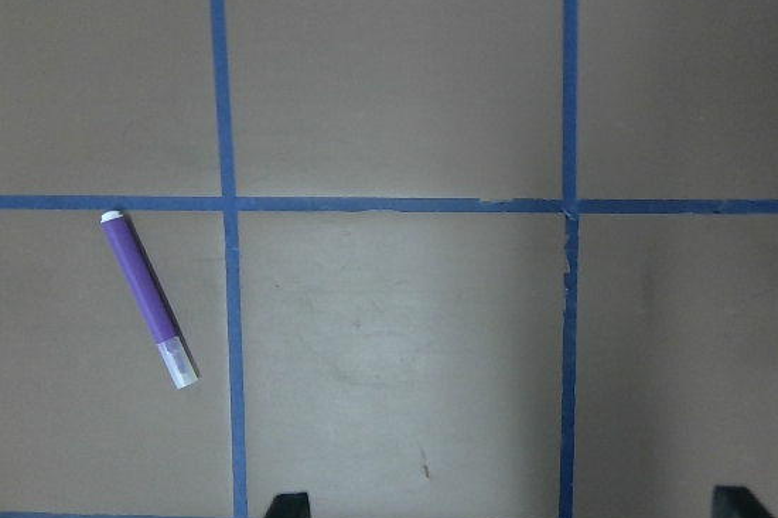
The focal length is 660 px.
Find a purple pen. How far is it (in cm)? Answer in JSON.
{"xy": [115, 224], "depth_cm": 46.2}
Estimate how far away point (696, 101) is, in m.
0.450
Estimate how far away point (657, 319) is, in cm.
46.8
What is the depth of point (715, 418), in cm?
47.6
